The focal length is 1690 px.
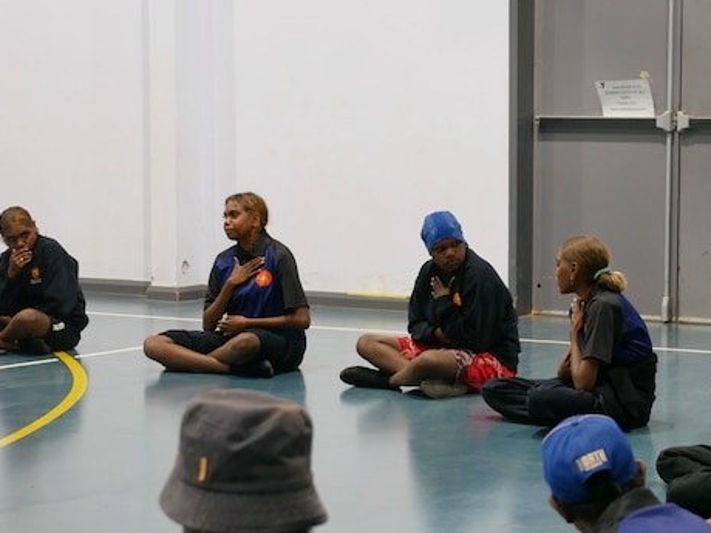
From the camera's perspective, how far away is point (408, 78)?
14.5 metres

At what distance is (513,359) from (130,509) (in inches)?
138

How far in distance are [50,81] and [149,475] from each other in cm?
862

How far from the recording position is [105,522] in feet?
23.3

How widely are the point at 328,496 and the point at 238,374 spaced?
12.1 ft

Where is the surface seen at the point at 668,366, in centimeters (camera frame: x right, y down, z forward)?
(211, 68, 1133)

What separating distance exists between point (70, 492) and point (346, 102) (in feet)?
24.8

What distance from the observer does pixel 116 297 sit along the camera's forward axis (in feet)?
51.4

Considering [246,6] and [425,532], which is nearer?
[425,532]

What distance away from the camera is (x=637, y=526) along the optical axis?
11.1 feet

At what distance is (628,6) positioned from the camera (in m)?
13.8

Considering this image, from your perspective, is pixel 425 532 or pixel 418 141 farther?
pixel 418 141

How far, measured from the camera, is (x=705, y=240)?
13660mm

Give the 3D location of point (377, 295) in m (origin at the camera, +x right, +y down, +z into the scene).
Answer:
(0.20, 0.26, 14.75)

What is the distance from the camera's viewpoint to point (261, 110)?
15172 mm

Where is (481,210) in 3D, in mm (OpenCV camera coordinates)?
(1062, -469, 14249)

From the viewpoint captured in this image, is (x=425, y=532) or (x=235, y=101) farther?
(x=235, y=101)

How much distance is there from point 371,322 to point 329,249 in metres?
1.25

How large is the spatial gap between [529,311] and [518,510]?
7182 mm

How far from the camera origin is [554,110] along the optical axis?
14.2 m

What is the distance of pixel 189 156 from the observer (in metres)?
15.4
